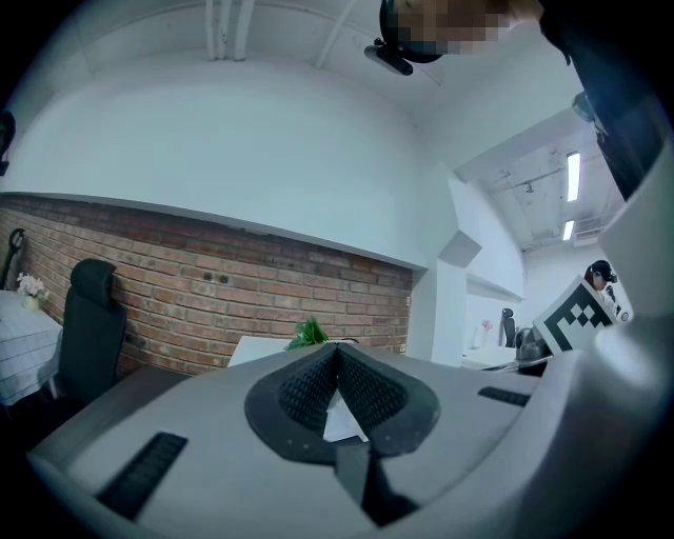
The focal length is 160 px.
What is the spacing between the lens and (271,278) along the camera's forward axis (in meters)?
0.666

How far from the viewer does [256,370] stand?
0.226ft

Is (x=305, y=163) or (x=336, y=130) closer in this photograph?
(x=305, y=163)

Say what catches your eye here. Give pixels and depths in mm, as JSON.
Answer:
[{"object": "brick wall", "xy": [212, 301], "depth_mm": 548}]

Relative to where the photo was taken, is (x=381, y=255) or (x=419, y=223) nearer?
(x=381, y=255)

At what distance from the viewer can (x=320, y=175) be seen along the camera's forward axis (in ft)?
2.261

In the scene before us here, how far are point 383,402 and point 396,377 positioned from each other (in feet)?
0.051

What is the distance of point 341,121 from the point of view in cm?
82.0

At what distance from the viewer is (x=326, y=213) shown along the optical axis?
0.673m

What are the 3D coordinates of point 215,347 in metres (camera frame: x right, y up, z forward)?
(-0.502, -0.332, 0.518)

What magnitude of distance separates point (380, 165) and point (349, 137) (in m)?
0.266

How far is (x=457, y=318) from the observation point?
0.896 meters

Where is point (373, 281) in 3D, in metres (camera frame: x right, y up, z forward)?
(0.206, -0.080, 0.889)

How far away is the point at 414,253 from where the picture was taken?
878mm

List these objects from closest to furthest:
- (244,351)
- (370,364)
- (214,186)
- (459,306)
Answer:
(370,364), (244,351), (214,186), (459,306)

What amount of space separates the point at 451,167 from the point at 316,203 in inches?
43.26

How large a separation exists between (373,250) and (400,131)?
1268 millimetres

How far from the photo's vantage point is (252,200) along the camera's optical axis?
1.791 feet
